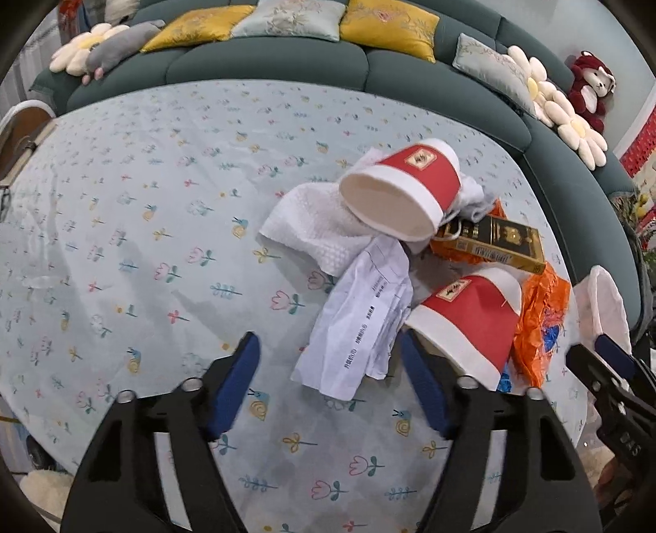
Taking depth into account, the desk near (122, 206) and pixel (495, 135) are 104.9 centimetres apart.
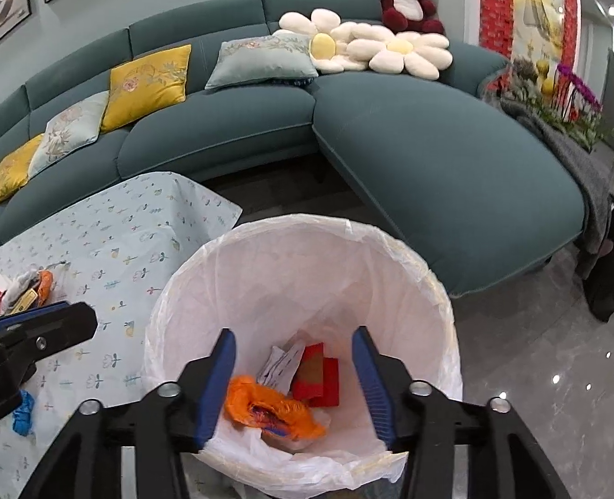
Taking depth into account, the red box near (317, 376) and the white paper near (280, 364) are 5.8 centimetres apart.
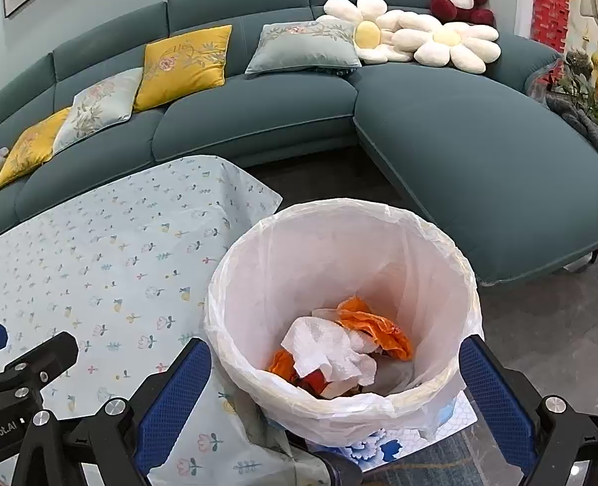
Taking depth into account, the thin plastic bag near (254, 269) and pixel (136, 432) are 27.5 centimetres apart.
